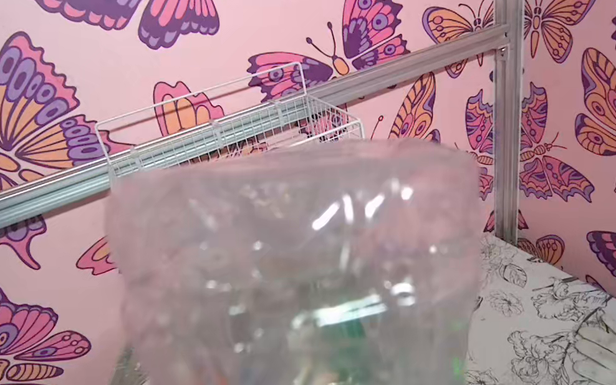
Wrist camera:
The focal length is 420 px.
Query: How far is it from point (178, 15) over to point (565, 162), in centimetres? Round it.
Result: 67 cm
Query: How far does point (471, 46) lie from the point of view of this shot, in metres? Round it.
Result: 0.69 m
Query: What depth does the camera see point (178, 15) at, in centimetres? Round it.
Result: 51 cm
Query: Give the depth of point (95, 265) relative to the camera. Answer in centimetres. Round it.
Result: 57 cm
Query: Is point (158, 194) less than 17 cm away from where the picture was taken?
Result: Yes
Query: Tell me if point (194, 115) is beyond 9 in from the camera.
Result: Yes
